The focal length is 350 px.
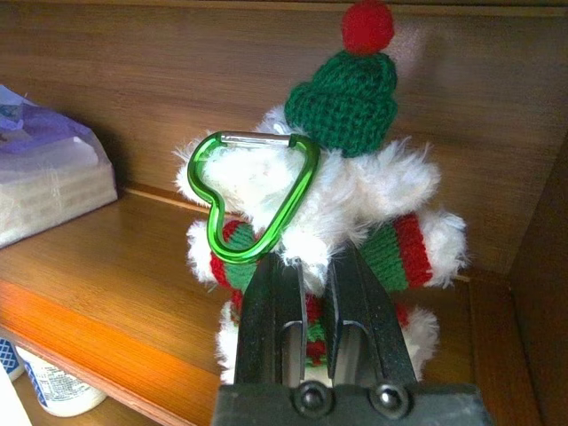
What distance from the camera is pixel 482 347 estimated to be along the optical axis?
18.1cm

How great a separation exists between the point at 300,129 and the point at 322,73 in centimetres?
1.8

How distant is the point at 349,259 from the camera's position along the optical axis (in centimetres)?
8.5

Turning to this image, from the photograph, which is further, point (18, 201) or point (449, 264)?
point (18, 201)

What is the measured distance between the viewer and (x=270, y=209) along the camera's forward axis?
0.091m

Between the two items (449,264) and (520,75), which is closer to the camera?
(449,264)

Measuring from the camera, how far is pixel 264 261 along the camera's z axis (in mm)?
86

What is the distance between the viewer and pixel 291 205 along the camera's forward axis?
8.6cm

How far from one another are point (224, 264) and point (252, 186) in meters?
0.025

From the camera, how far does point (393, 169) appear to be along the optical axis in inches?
3.84

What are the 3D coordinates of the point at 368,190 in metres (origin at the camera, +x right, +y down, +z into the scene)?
(0.024, -0.006, 0.096)

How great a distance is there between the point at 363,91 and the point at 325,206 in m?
0.033

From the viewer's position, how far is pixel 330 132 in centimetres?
9.3

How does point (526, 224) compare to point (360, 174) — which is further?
point (526, 224)

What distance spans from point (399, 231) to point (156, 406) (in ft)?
0.414

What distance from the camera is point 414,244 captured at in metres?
0.100

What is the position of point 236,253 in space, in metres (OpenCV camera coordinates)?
(-0.011, 0.010, 0.088)

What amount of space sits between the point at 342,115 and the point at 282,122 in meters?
0.018

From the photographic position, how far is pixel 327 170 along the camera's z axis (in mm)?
91

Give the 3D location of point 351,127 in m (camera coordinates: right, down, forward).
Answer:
(0.019, -0.022, 0.092)

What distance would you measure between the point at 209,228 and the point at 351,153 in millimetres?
43
